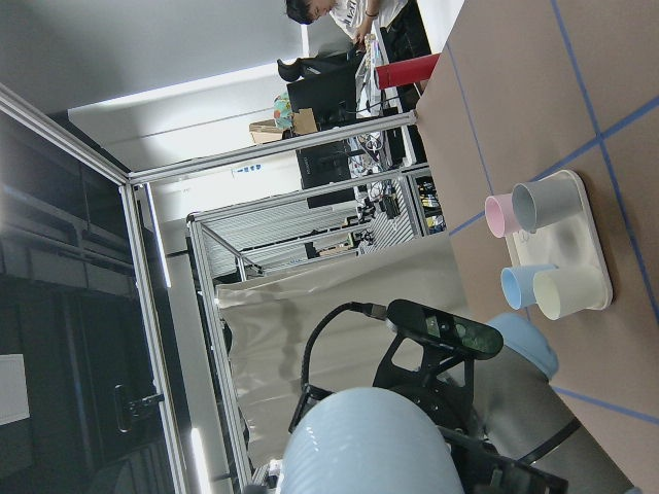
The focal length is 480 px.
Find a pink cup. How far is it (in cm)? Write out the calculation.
Position in the image: (499, 215)
Edges: (495, 195), (506, 234)
Span in the image = sqrt((506 - 495)**2 + (234 - 195)**2) = 41 px
Actual span ~ 7.0 cm
Depth = focal length * actual span / span in the image = 480 * 7.0 / 41 = 82.0 cm
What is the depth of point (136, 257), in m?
1.39
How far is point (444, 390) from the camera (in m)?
0.34
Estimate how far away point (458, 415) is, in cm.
33.1
